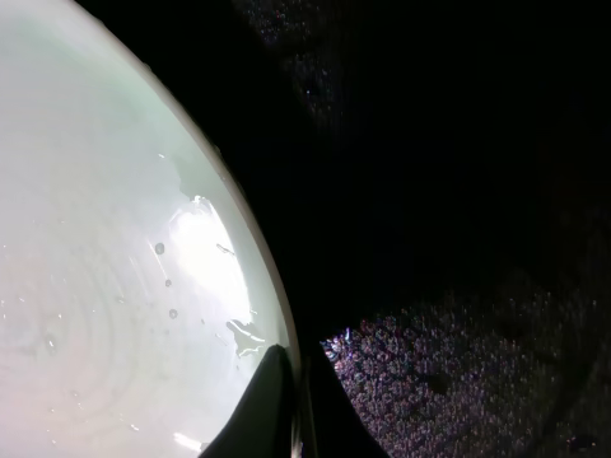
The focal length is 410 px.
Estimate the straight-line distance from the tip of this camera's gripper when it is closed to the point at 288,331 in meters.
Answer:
0.011

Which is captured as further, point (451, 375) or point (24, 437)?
point (24, 437)

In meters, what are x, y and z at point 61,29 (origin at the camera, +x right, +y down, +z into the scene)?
(-0.053, -0.043, 0.087)

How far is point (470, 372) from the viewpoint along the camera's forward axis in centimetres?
10.0

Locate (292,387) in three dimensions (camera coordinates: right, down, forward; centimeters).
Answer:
(-0.3, 3.0, 7.8)

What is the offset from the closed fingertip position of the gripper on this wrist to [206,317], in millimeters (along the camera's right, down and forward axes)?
(-21, -12, 10)

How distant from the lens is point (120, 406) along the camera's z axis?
121mm

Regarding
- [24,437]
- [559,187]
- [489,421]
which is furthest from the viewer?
[24,437]

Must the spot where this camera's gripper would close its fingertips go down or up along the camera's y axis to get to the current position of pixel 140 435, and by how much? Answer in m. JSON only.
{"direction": "down", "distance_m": 0.029}

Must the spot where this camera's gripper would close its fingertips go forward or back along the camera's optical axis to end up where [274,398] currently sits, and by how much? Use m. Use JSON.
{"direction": "back", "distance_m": 0.027}

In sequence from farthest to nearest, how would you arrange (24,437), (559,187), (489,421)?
(24,437) > (489,421) > (559,187)

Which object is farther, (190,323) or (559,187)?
(190,323)

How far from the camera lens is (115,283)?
0.106 metres

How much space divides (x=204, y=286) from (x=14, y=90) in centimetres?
6.4

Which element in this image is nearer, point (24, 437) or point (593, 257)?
point (593, 257)

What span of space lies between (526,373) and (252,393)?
6.6 cm

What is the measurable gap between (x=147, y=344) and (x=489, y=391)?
0.088 metres

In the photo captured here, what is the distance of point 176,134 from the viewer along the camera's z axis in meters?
0.091

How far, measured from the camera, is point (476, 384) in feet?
0.331

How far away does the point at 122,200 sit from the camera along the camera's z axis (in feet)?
0.319

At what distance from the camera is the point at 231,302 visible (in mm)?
102

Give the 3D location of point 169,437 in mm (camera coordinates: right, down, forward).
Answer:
(-41, 63, 122)

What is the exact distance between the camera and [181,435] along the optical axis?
0.121 meters

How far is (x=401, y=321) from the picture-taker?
9.9 centimetres

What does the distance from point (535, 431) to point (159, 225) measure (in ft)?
0.340

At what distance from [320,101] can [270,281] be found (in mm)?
43

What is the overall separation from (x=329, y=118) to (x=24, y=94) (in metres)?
0.071
